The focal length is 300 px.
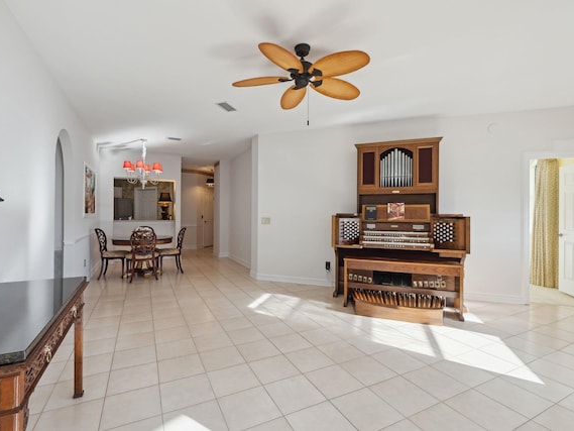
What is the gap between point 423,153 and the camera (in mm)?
3963

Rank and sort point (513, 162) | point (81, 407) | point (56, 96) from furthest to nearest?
1. point (513, 162)
2. point (56, 96)
3. point (81, 407)

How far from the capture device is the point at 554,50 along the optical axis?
9.00 feet

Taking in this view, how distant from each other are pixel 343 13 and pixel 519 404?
291 centimetres

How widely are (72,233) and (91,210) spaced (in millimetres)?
1373

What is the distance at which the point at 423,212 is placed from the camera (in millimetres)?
3895

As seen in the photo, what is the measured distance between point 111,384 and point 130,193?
20.0 feet

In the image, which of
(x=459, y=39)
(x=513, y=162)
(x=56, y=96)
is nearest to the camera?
(x=459, y=39)

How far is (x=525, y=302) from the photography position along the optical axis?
4.23 metres

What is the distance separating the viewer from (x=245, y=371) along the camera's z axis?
7.69 feet

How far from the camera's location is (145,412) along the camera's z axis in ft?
6.04

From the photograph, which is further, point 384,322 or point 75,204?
point 75,204

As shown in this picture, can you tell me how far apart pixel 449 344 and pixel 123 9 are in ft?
12.8

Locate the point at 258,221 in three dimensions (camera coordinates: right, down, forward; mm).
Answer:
(-524, 113, 5508)

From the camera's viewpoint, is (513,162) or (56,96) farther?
(513,162)

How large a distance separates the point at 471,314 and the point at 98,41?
4886 mm

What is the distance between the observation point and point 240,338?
294cm

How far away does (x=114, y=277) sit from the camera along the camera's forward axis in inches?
218

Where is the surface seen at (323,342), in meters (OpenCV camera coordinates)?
(0.35, 1.22, 2.90)

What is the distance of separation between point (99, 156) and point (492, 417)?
7.58m

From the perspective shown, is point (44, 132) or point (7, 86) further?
point (44, 132)

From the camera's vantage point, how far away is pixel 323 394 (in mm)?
2082

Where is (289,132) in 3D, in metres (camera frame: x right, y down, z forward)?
(0.03, -1.45, 5.29)
